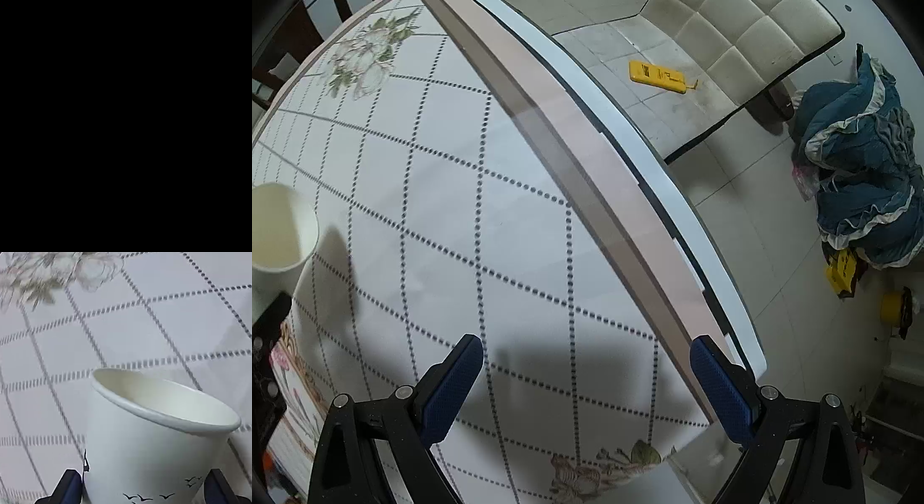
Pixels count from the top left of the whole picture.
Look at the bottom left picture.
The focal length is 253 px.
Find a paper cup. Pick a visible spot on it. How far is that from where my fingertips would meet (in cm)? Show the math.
Where the fingertips would meet: at (141, 471), depth ≈ 13.1 cm
Paper cup: at (153, 469), depth ≈ 8.6 cm
Forward = object depth − fingertip depth = 8.6 − 13.1 = -4.5 cm
Right of the fingertips ≈ 0.4 cm
Down from the fingertips ≈ -1.2 cm
Total distance = √(forward² + right² + down²) = √((-4.5)² + 0.4² + (-1.2)²) = 4.7 cm
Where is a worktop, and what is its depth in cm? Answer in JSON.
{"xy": [222, 326], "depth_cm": 18.4}
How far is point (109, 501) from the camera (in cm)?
9.7
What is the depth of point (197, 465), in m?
0.09
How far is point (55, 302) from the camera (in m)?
0.23
